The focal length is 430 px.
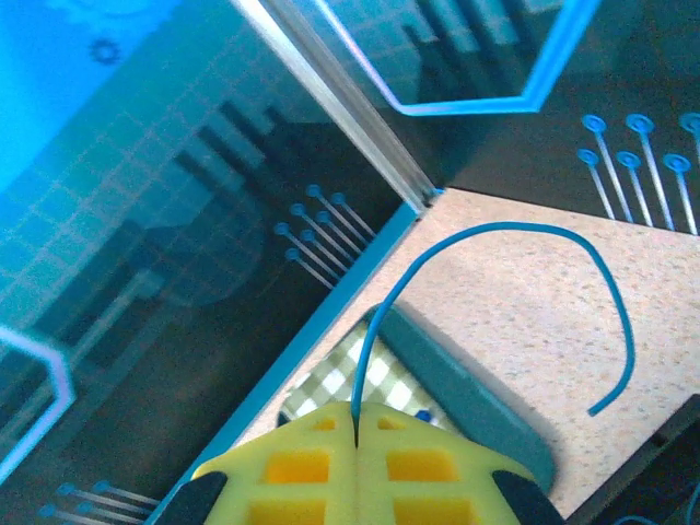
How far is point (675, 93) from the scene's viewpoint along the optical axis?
281 millimetres

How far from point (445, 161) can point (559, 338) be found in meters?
0.291

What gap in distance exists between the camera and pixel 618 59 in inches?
11.41

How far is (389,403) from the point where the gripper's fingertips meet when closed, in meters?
0.388

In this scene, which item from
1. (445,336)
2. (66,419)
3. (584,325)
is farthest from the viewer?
(66,419)

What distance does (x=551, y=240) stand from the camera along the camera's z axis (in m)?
0.464

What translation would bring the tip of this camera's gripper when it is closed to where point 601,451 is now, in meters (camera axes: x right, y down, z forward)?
(0.186, 0.104, 0.225)

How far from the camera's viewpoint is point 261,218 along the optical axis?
0.606 m

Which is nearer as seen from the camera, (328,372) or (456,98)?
(456,98)

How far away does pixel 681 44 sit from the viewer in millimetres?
255

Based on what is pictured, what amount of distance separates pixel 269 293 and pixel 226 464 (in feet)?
1.925

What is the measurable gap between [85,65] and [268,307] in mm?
377

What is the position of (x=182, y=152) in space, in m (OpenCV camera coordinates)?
(-0.212, -0.143, 0.534)

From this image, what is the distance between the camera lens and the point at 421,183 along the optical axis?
0.680 m

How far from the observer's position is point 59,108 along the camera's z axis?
0.464m

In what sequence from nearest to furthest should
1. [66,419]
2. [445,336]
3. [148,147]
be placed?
[445,336] → [148,147] → [66,419]

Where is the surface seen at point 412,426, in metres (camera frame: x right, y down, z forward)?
(0.011, 0.029, 0.078)

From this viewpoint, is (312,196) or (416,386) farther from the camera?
(312,196)

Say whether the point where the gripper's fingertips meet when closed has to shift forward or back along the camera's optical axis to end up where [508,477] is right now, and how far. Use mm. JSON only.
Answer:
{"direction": "back", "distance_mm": 32}

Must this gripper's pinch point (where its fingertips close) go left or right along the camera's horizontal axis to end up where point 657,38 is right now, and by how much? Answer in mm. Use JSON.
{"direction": "right", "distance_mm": 188}

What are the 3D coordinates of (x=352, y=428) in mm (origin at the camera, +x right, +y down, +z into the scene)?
(0, 29, 77)

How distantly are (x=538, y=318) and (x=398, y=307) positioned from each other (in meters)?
0.178

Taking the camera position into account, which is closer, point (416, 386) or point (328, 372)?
point (416, 386)

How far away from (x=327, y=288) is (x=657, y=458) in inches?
19.92

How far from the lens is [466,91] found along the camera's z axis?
429 mm

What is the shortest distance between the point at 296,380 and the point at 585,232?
1.322 feet

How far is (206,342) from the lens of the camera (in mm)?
616
